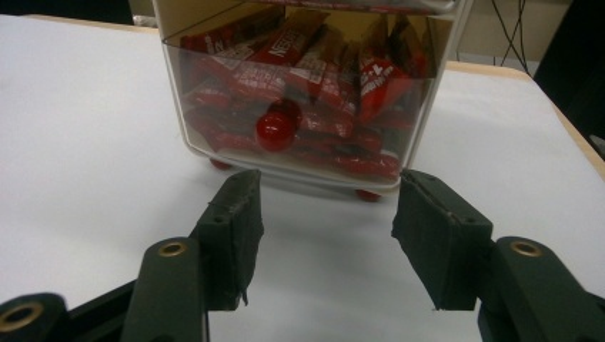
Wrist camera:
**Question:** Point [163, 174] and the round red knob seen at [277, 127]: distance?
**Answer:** approximately 4.0 in

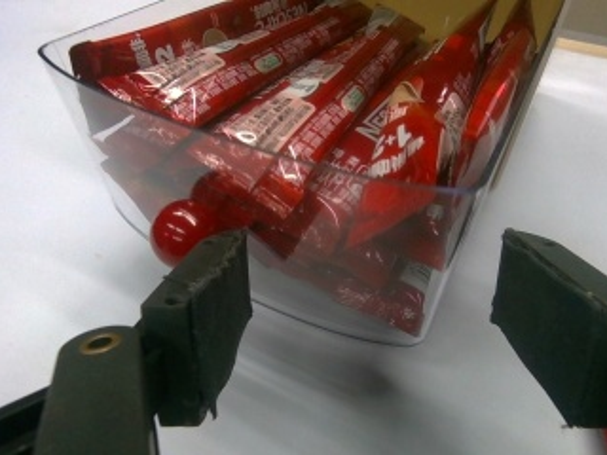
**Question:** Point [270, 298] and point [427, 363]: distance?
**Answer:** approximately 2.3 in

